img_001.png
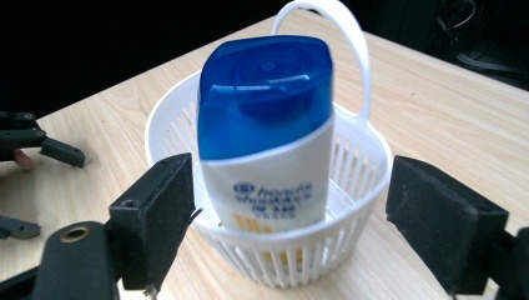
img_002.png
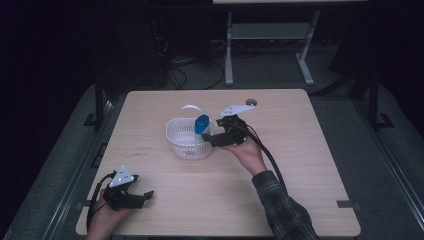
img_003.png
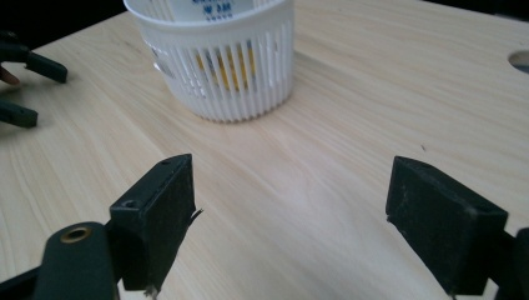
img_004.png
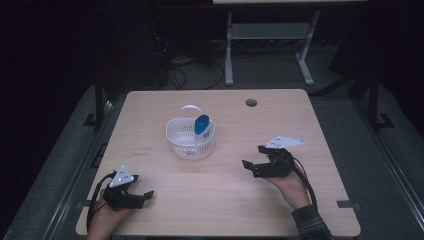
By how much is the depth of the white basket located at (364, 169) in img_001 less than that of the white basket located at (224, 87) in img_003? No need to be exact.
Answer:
0.04 m.
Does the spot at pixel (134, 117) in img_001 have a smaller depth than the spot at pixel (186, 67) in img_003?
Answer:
No.
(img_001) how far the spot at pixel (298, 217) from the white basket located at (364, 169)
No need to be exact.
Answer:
Approximately 0.08 m.
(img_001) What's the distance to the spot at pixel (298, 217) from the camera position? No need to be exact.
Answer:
Approximately 0.14 m.
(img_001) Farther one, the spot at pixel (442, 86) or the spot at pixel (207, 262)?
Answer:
The spot at pixel (442, 86).
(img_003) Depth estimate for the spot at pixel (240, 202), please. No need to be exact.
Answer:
Approximately 0.21 m.
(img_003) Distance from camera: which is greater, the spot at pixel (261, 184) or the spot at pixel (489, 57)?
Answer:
The spot at pixel (489, 57).
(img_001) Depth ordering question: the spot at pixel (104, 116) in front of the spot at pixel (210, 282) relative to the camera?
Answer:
No.
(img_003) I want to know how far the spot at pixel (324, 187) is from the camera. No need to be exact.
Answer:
Approximately 0.21 m.
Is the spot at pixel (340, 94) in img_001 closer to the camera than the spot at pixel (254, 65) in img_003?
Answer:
No.
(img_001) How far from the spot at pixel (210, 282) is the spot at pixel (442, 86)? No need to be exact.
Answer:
Approximately 0.33 m.
